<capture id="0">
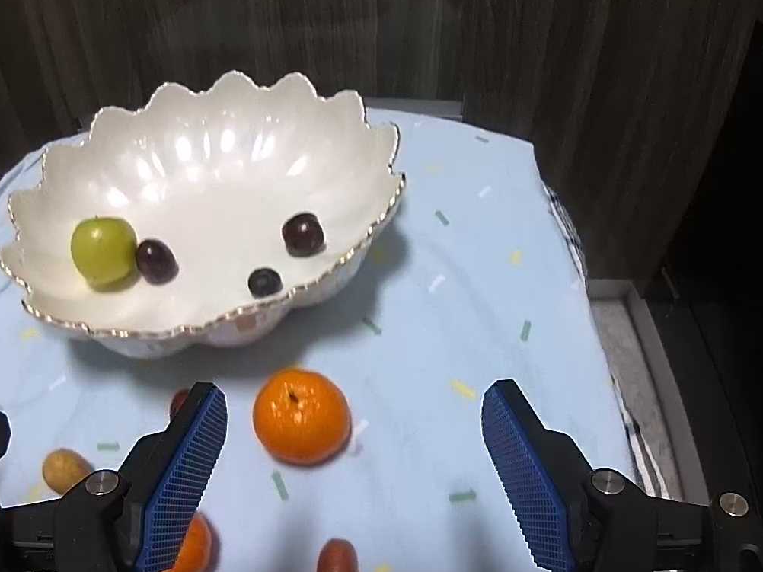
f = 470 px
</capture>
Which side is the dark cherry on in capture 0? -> left
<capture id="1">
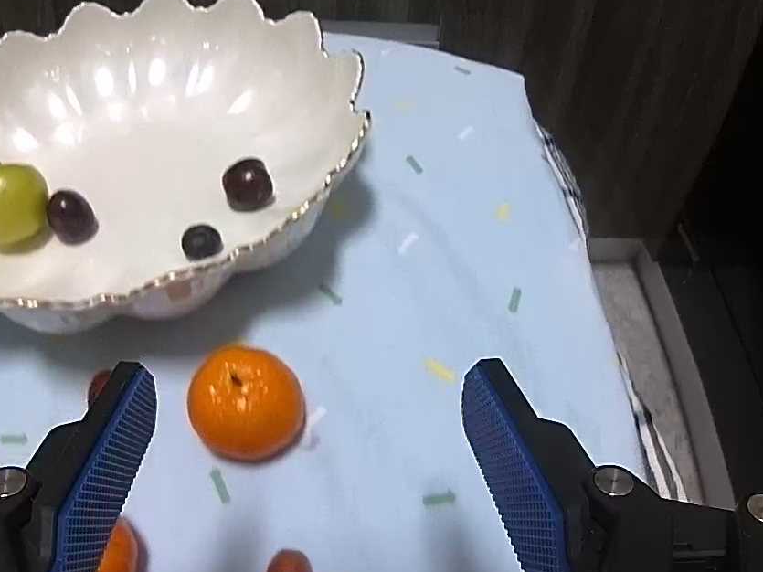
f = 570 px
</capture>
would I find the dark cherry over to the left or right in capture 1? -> left
